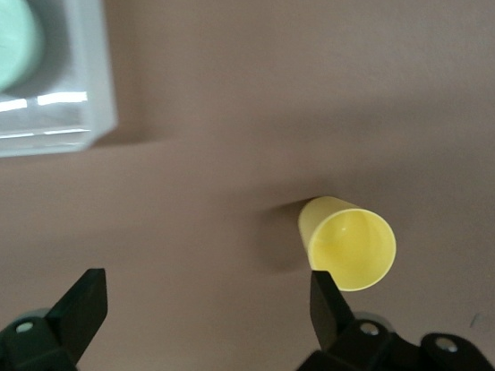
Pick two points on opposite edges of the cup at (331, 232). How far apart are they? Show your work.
Physical size ≈ 9.6 cm
Endpoints: (302, 210), (386, 273)
Apparent size = √((386 - 302)² + (273 - 210)²) = 105 px
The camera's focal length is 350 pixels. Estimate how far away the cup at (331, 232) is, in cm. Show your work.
Distance from the camera = focal length · physical size / apparent size = 350 · 9.6 / 105 = 32.0 cm
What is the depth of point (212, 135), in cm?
35.6
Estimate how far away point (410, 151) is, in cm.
36.7
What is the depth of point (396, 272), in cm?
38.6
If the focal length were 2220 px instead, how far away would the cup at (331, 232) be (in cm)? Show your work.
Distance from the camera = focal length · physical size / apparent size = 2220 · 9.6 / 105 = 203.0 cm
